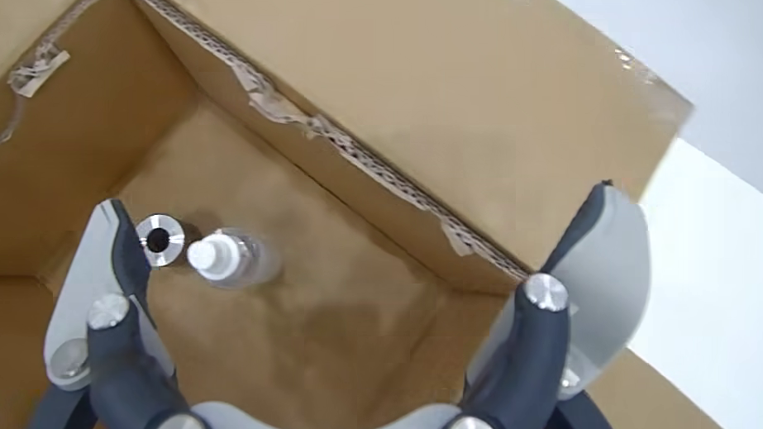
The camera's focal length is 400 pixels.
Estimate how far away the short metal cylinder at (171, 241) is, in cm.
30.0
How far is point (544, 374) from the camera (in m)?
0.070
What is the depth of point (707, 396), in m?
0.297
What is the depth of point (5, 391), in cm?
20.8
